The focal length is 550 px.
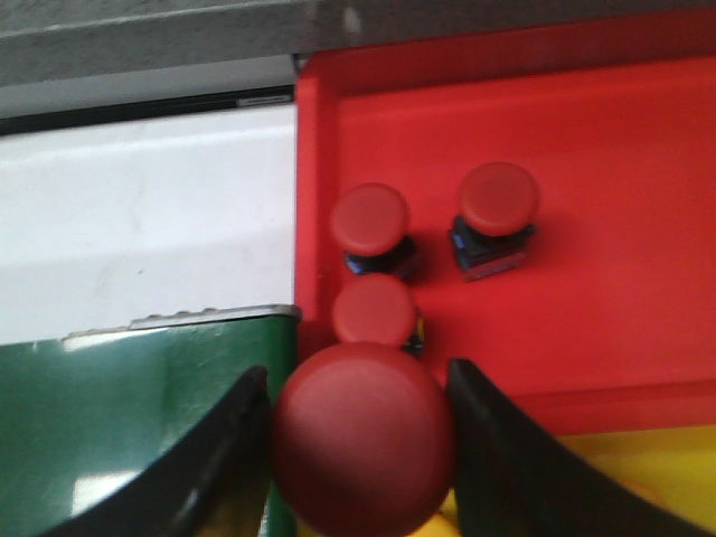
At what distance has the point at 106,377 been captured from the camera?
0.847 ft

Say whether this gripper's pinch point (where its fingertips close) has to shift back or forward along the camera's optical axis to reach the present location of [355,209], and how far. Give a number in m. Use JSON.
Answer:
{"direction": "forward", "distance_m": 0.150}

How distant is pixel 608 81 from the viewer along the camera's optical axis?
366 millimetres

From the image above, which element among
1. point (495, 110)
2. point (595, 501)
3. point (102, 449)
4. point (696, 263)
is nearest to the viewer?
point (595, 501)

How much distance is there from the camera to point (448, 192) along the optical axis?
348mm

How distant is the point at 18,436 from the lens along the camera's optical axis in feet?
0.83

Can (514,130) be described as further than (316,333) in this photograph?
Yes

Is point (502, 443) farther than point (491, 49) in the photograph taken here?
No

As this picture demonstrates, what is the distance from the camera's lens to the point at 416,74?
1.210 ft

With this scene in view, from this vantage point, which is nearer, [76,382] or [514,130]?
[76,382]

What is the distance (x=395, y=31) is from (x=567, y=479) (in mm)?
299

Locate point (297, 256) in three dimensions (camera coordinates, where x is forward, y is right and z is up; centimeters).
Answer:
(31.1, -3.2, -0.1)

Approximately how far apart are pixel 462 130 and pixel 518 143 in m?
0.04

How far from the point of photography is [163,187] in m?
0.38

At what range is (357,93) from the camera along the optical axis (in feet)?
1.26

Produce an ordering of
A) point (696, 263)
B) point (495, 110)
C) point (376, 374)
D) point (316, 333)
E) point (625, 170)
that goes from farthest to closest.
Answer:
point (495, 110)
point (625, 170)
point (696, 263)
point (316, 333)
point (376, 374)

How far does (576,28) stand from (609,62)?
4.3 cm

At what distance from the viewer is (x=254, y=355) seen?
9.99 inches

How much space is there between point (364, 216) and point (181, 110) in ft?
0.67

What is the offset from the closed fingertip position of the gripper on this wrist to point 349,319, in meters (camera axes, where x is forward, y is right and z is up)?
(0.130, -0.005, 0.003)

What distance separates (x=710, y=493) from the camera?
10.48 inches

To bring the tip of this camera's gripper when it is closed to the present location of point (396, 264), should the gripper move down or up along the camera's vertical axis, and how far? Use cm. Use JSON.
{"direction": "up", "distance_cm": 2.7}

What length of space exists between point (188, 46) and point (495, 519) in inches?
12.55

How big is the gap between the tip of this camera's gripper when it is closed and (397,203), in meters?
0.16

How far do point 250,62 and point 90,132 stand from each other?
13.5cm

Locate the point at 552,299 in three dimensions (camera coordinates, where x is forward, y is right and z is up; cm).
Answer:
(31.3, 11.2, -2.5)

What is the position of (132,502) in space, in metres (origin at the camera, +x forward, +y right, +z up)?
(0.068, -0.027, -0.030)
